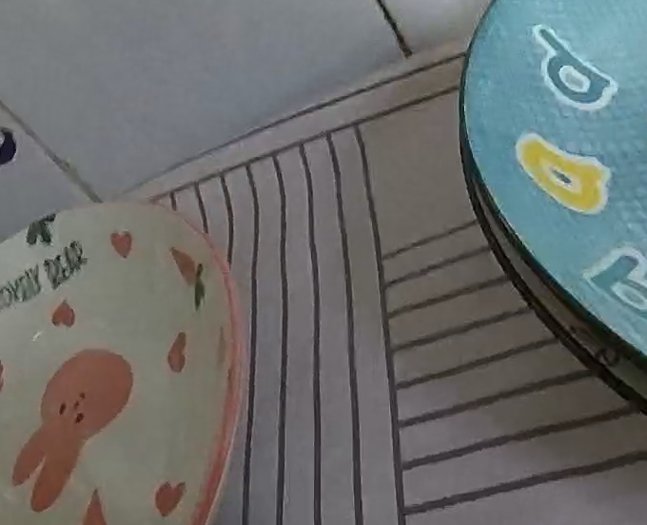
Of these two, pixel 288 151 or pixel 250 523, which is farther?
pixel 288 151

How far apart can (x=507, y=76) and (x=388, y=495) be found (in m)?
0.105

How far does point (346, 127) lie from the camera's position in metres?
0.247

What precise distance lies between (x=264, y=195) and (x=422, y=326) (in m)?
0.089

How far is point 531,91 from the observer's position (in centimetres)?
17.0

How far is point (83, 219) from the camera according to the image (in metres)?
0.226

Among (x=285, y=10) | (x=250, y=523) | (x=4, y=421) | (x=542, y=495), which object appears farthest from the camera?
(x=285, y=10)

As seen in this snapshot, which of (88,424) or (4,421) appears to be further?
(4,421)

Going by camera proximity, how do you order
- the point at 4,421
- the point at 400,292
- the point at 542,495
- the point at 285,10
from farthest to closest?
the point at 285,10
the point at 4,421
the point at 400,292
the point at 542,495

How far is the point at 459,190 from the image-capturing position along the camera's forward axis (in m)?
0.202

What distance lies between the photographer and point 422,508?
0.476 feet

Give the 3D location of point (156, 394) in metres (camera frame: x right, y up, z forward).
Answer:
(-0.045, -0.035, 0.183)

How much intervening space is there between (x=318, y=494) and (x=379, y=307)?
0.175ft

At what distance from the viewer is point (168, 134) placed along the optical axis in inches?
11.24

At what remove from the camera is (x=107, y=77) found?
0.264 m

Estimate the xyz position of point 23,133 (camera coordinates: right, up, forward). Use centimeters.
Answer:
(-12.4, 5.9, 27.7)

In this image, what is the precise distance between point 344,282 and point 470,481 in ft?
0.239

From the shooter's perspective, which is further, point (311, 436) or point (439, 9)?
point (439, 9)

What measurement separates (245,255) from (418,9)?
4.57 inches

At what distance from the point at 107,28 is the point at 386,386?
0.172 metres

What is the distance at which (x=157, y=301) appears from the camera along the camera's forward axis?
0.649ft

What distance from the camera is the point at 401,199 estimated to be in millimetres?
211

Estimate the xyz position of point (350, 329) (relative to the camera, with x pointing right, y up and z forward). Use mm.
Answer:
(7, -18, 188)
